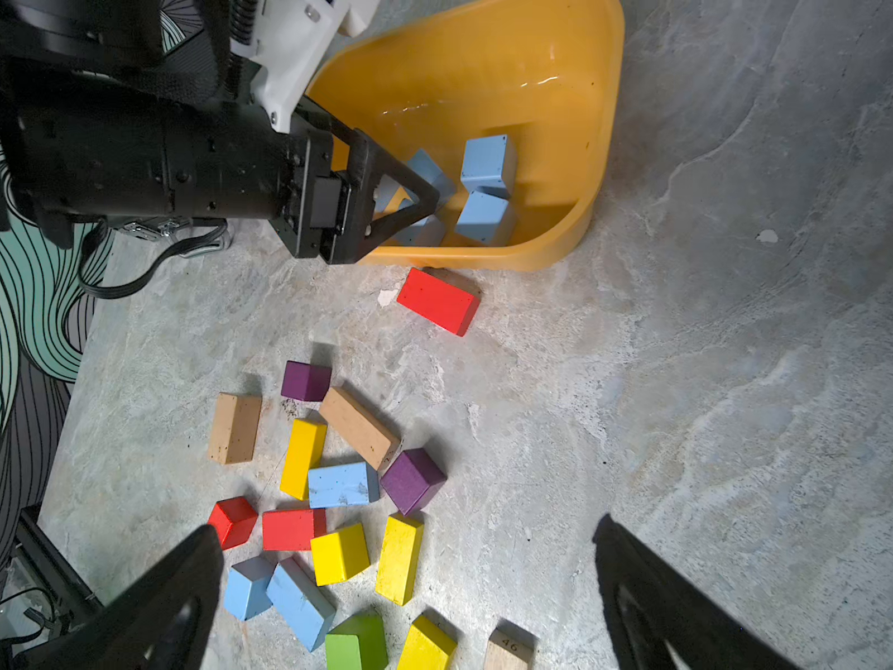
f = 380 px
The green block is how far from the camera?
Looks like 0.257 meters.
For alignment with the green block, is a rightward move of the end effector required?
No
If the gripper moves 0.06 meters in the direction it points, is it still short of the yellow bar at 398,559, or not?
Yes
Relative to the gripper, how far over to the left or right is the purple cube at 413,478?
That's 0.009 meters right.
What is the forward (approach-axis) distance from the jaw tips to the purple cube at 413,478?
0.124 meters in the pointing direction.
how to center the jaws on the yellow bar at 398,559? left or right, up or down, how much
Go 0.001 meters left and 0.167 meters down.
